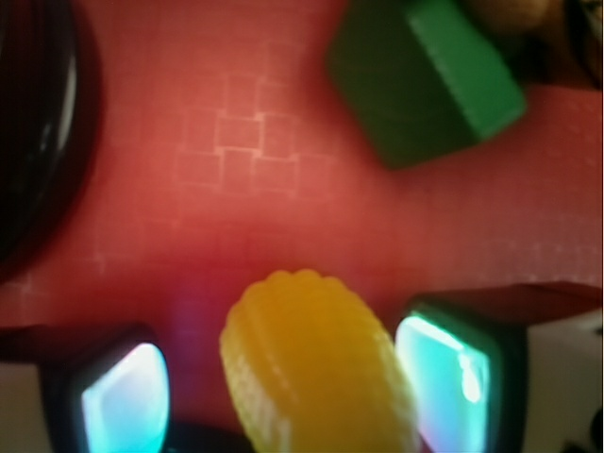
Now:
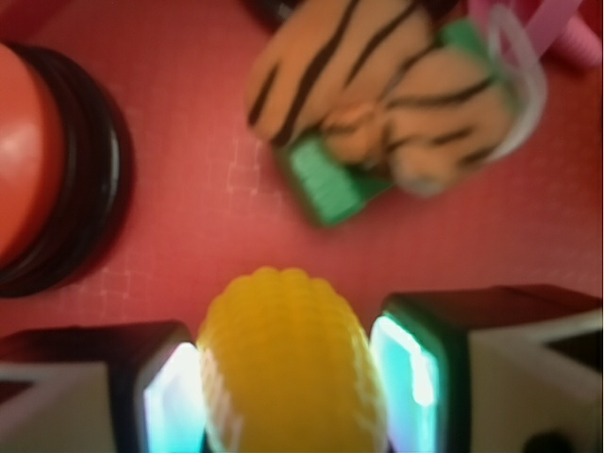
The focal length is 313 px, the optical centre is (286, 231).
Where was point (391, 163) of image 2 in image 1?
moved
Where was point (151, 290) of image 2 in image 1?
[139, 281]
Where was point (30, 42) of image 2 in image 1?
out of view
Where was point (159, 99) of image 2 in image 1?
out of view
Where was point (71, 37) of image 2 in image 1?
out of view
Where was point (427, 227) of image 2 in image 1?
[530, 172]
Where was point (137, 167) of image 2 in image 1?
[106, 84]
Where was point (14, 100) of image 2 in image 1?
out of view
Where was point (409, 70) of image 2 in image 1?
out of view
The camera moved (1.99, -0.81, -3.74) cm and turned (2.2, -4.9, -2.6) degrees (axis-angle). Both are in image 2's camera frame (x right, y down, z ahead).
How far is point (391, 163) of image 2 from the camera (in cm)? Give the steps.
Match in image 1: it moved, so can't triangulate
Estimated depth ≈ 6.3 cm
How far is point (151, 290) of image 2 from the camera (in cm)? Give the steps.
Match in image 1: (139, 281)
Lens distortion: small
With the camera's turn undone = (139, 281) rotated by (-2.2, 4.9, 2.6) degrees = (167, 285)
Shift in x = 167 − 151 = 16 px
Pixels from centre = 167 − 286 = -119 px
Depth = (focal length × move right − pixels from centre × move ahead) / shift = (313 × 1.99 − (-119) × (-3.74)) / 16 = (622.87 − 445.06) / 16 = 177.81 / 16 = 11.1 cm
